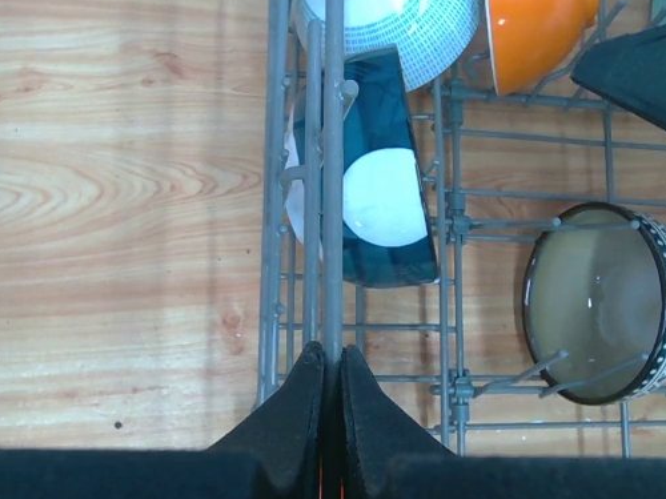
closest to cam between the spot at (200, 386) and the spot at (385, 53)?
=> Should be the spot at (385, 53).
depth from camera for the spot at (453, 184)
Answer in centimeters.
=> Depth: 39.4 centimetres.
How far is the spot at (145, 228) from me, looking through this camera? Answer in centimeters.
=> Maybe 36.5 centimetres.
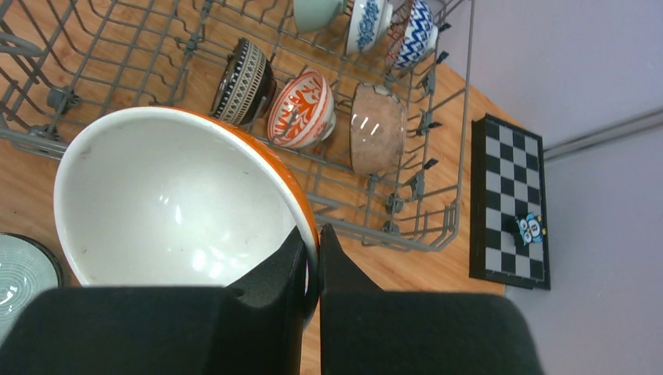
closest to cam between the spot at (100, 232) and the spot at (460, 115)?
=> Should be the spot at (100, 232).
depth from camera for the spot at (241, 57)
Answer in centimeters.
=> Depth: 37.8 centimetres.
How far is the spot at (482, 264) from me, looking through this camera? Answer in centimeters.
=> Maybe 57.3 centimetres.
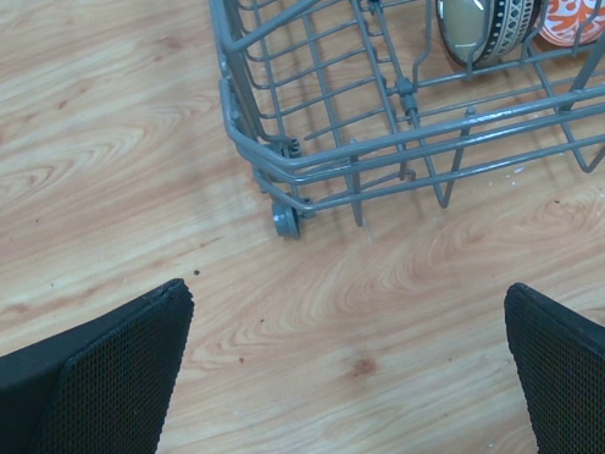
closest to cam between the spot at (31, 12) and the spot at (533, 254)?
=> Should be the spot at (533, 254).
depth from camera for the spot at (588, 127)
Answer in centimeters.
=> Depth: 41.3 centimetres.
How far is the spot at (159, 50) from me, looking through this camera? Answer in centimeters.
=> Maybe 51.1 centimetres.
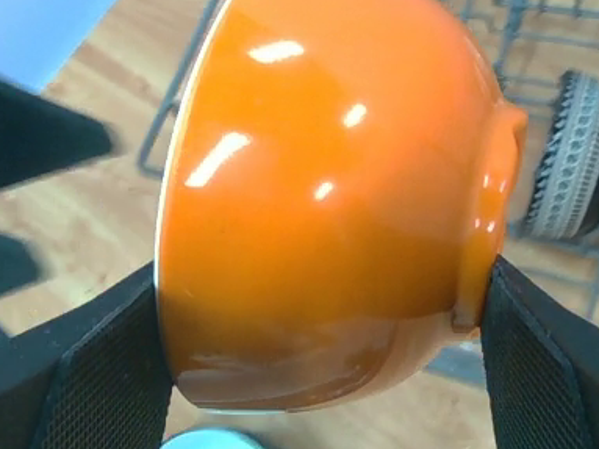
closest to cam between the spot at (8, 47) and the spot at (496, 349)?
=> Should be the spot at (496, 349).
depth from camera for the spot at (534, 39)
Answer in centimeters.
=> Depth: 54.1 centimetres.
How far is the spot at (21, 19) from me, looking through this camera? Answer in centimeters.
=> Maybe 73.8 centimetres.
